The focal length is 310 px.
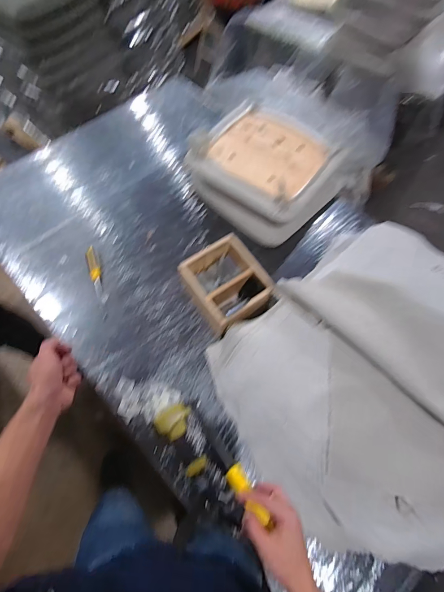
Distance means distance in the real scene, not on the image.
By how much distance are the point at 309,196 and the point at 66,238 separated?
2.692 feet

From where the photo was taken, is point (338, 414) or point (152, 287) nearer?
point (338, 414)

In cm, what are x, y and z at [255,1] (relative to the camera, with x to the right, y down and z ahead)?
(21.9, -190.9, 201.4)

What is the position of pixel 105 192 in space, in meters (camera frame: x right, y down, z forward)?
(-0.428, -0.379, 1.140)

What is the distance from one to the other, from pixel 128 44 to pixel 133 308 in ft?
5.121

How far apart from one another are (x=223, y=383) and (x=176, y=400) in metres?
0.146

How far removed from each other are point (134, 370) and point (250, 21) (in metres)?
2.165

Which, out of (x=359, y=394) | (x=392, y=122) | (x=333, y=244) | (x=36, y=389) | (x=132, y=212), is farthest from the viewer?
(x=392, y=122)

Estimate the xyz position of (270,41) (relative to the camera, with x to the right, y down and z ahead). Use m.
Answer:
(0.302, -1.581, 1.928)

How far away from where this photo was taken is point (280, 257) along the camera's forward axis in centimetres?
106.6

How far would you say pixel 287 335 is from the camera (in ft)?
2.441

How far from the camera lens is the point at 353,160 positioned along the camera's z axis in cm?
174.7

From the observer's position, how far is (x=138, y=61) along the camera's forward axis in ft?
5.673

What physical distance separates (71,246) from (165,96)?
83.7 cm

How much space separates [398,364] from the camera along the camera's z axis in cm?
68.9

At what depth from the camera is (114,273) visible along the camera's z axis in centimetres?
100.8

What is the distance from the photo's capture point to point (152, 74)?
1862mm

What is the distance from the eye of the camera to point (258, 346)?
0.757 meters

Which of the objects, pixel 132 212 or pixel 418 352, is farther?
pixel 132 212

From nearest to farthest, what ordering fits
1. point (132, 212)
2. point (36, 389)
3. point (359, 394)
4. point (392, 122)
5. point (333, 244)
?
point (36, 389) → point (359, 394) → point (333, 244) → point (132, 212) → point (392, 122)

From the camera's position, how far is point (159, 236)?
1.072 m

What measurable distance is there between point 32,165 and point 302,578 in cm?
146.6

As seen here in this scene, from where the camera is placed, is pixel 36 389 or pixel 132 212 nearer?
pixel 36 389
